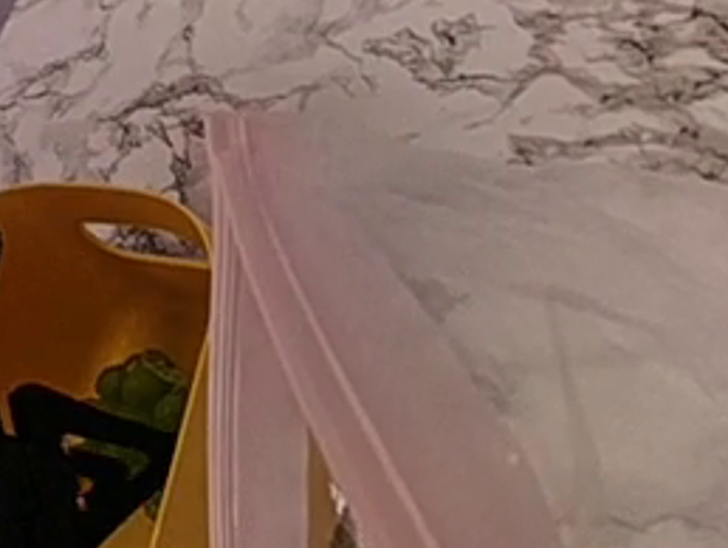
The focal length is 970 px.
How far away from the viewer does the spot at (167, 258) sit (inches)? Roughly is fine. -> 17 in
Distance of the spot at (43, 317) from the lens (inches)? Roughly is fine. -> 19 in
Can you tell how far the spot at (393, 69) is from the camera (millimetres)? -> 479 mm
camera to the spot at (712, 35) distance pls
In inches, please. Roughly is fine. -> 15 in
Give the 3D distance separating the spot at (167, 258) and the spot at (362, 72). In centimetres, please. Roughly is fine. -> 14 cm
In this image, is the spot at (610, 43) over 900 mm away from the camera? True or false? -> false
